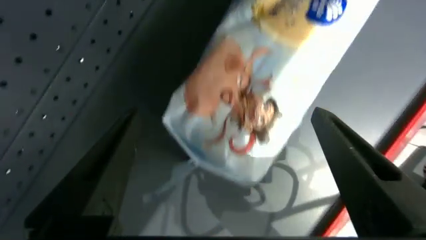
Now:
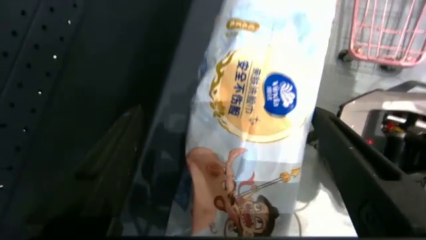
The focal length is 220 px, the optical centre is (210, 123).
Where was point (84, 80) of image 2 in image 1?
[164, 31]
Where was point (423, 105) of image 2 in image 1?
out of view
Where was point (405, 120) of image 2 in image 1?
out of view
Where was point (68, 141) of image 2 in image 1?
[132, 90]
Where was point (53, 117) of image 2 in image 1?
[123, 60]
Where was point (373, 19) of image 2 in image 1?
out of view
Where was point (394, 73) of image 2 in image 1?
out of view
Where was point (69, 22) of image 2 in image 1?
out of view
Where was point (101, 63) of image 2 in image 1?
[187, 17]
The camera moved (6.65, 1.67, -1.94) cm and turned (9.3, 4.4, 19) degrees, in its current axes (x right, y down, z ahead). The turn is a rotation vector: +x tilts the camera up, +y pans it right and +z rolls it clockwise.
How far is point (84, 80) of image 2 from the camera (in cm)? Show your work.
Match in image 1: (164, 31)
Lens distortion: small
Corrected for the turn = (164, 31) rotated by (-9.3, -4.4, -19) degrees = (128, 90)
Disparity in x = 128 - 84 = 44 px
Pixels from centre = 128 - 210 = -82 px
Depth = (focal length × move right - pixels from centre × move ahead) / disparity = (220 × 6.65 - (-82) × (-1.94)) / 44 = (1463 - 159.08) / 44 = 1303.92 / 44 = 29.6 cm
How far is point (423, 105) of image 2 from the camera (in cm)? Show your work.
Match in image 1: out of view, so can't triangulate
Depth ≈ 74.9 cm
